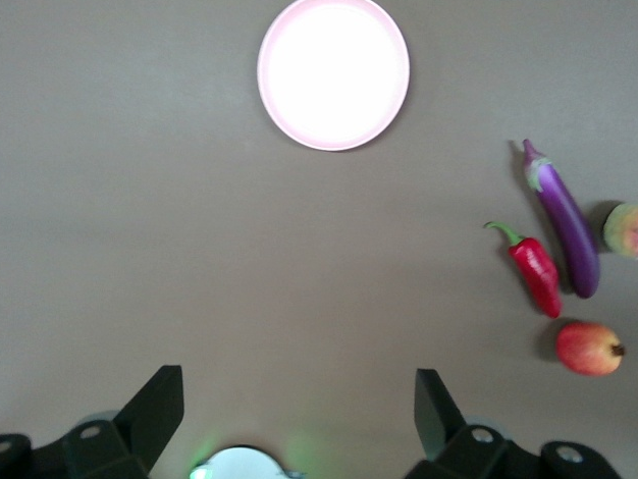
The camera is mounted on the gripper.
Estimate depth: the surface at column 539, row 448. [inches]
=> 25.7 inches
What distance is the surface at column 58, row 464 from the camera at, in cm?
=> 9.9 centimetres
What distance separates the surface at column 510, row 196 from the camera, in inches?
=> 22.2 inches
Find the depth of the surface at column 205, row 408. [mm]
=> 690 millimetres
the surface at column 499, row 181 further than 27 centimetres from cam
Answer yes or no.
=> yes
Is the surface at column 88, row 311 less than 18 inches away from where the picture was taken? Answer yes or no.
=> no
